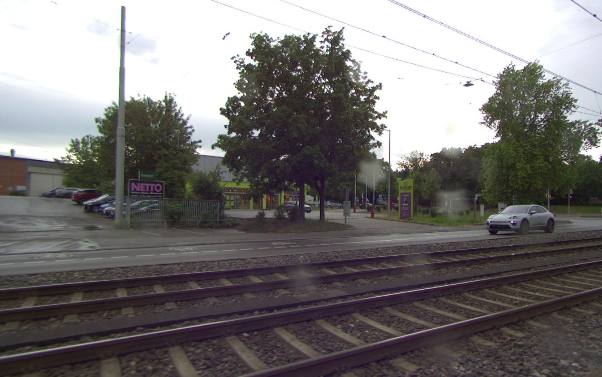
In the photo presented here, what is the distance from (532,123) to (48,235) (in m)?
44.2

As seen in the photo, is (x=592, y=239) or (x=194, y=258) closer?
(x=194, y=258)

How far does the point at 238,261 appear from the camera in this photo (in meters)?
9.04

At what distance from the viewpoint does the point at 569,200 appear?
68.9 metres

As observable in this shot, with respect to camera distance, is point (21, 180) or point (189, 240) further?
point (21, 180)

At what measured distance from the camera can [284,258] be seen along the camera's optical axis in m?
9.46

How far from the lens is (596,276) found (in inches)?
324

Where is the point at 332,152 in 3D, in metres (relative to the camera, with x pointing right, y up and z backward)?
(2.03, 2.18, -22.97)

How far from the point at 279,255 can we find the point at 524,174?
3581cm

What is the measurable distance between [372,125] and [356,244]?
1193cm

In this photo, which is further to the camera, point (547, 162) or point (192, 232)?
point (547, 162)

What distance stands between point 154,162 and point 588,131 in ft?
145

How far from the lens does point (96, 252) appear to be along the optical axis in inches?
467

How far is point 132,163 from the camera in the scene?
118 ft

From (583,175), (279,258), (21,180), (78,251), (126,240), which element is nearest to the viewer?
(279,258)

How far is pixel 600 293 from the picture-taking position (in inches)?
253

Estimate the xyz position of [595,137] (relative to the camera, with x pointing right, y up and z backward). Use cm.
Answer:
(2977, 490, -3570)

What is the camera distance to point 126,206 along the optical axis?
70.4ft

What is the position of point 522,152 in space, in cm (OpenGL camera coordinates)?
(2309, 364, -3696)

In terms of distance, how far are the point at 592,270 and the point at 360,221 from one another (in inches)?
705

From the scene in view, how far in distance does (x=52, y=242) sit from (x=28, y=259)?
13.6 feet

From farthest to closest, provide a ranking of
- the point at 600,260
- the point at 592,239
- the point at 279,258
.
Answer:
the point at 592,239 → the point at 600,260 → the point at 279,258

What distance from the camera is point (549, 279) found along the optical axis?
7.71m
